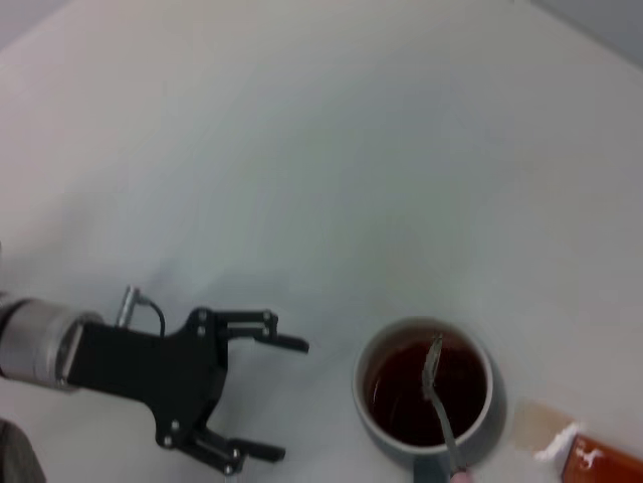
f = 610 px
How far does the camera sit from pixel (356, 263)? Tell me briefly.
Around 47.1 centimeters.
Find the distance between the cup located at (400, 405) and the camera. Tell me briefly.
About 40.6 centimeters.
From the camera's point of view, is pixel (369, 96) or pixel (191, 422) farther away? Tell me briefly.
It would be pixel (369, 96).
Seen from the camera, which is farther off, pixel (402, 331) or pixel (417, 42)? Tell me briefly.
pixel (417, 42)
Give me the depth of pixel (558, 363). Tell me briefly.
Its depth is about 40.4 centimeters.
